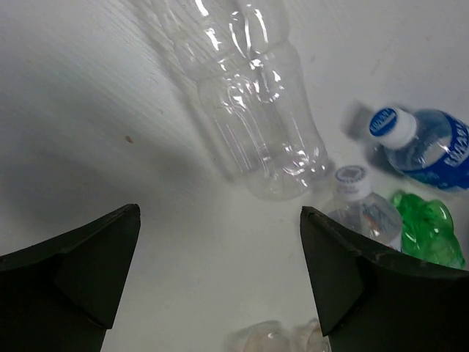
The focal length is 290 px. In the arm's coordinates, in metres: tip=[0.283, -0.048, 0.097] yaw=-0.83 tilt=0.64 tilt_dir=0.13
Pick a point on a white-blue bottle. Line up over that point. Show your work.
White-blue bottle: pixel (363, 202)
Spot straight below the gripper: (181, 164)
Offset right in the image ≈ 0.137 m
Offset up in the image ≈ -0.034 m
Image right, in the arm's axes = (cos(yaw), sin(yaw)) = (cos(-0.83), sin(-0.83)) = (0.675, -0.738)
Image up, in the arm's axes = (-sin(yaw), cos(yaw)) = (0.738, 0.675)
Move = offset right * image right + offset up * image up = 0.137 * (0.675, -0.738) + (-0.034) * (0.738, 0.675) = (0.067, -0.124) m
New position = tip + move = (0.283, -0.048) + (0.067, -0.124) = (0.350, -0.172) m
Distance to move = sqrt(0.067^2 + (-0.124)^2) = 0.141 m
Lined up before moving (within 0.02 m)? 0.141 >= 0.02, so no
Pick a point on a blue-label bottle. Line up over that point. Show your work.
Blue-label bottle: pixel (425, 143)
Spot straight below the gripper: (181, 164)
Offset right in the image ≈ 0.194 m
Offset up in the image ≈ 0.011 m
Image right, in the arm's axes = (cos(yaw), sin(yaw)) = (cos(-0.83), sin(-0.83)) = (0.675, -0.738)
Image up, in the arm's axes = (-sin(yaw), cos(yaw)) = (0.738, 0.675)
Move = offset right * image right + offset up * image up = 0.194 * (0.675, -0.738) + 0.011 * (0.738, 0.675) = (0.139, -0.136) m
New position = tip + move = (0.283, -0.048) + (0.139, -0.136) = (0.422, -0.184) m
Distance to move = sqrt(0.139^2 + (-0.136)^2) = 0.194 m
Lined up before moving (within 0.02 m)? 0.194 >= 0.02, so no
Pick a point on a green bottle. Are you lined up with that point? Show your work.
Green bottle: pixel (429, 231)
Spot straight below the gripper: (181, 164)
Offset right in the image ≈ 0.232 m
Offset up in the image ≈ -0.084 m
Image right, in the arm's axes = (cos(yaw), sin(yaw)) = (cos(-0.83), sin(-0.83)) = (0.675, -0.738)
Image up, in the arm's axes = (-sin(yaw), cos(yaw)) = (0.738, 0.675)
Move = offset right * image right + offset up * image up = 0.232 * (0.675, -0.738) + (-0.084) * (0.738, 0.675) = (0.095, -0.228) m
New position = tip + move = (0.283, -0.048) + (0.095, -0.228) = (0.378, -0.276) m
Distance to move = sqrt(0.095^2 + (-0.228)^2) = 0.247 m
Lined up (within 0.02 m)? 0.247 >= 0.02, so no
